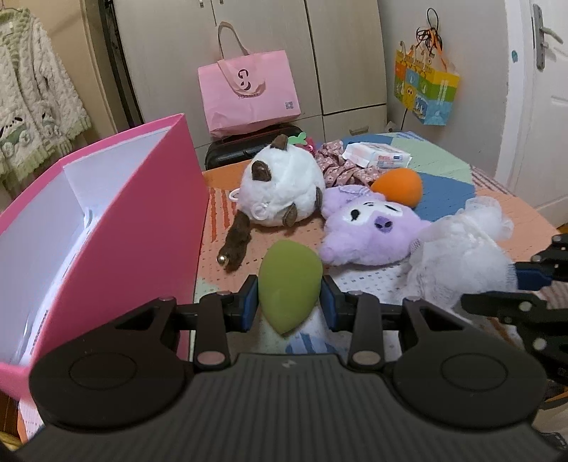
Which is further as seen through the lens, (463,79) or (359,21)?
(359,21)

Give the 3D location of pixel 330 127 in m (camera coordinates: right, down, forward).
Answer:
(0.189, -0.398, 1.084)

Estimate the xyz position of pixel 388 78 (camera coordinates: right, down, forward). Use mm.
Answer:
(460, -638, 1013)

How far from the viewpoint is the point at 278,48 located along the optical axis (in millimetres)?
837

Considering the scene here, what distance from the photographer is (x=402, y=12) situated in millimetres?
738

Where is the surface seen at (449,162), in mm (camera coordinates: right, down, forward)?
(226, -79, 311)

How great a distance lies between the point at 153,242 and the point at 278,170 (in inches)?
4.56

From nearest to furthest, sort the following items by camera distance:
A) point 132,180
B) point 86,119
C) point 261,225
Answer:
point 132,180 < point 261,225 < point 86,119

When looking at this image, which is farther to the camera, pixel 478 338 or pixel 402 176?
pixel 402 176

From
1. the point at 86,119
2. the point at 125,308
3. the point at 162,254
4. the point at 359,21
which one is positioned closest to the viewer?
the point at 125,308

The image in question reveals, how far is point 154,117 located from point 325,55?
2.291 feet

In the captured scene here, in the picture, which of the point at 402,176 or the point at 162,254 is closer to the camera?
the point at 162,254

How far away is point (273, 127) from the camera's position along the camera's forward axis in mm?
889

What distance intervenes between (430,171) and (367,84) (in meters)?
0.916

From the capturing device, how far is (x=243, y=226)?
0.232 m

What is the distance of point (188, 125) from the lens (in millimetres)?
894

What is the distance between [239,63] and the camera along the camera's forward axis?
77.5cm

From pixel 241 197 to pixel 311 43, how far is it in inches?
36.08

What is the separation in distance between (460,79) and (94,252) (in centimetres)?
93.9

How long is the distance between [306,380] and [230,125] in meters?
0.852

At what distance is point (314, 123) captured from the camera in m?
1.053

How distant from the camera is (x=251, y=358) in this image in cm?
5.6

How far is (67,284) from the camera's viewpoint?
2.58 inches
